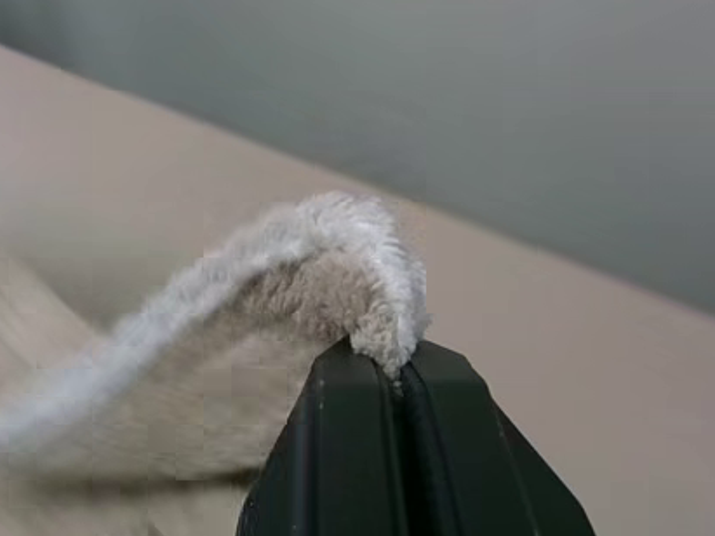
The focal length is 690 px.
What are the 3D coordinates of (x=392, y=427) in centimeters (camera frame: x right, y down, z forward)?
(0.4, 1.7, 7.3)

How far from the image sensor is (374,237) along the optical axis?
0.094 m

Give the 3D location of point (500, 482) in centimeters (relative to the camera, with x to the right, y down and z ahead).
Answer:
(1.4, 2.1, 6.7)

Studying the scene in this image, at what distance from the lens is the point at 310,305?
9.7 cm

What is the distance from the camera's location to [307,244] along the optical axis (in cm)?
9.7

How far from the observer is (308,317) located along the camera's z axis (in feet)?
0.323

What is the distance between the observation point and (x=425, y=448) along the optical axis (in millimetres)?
71

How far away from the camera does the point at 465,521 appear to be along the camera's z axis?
2.46 inches

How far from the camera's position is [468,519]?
0.206 ft

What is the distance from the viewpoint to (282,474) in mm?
68

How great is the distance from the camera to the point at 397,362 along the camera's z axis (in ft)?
0.278
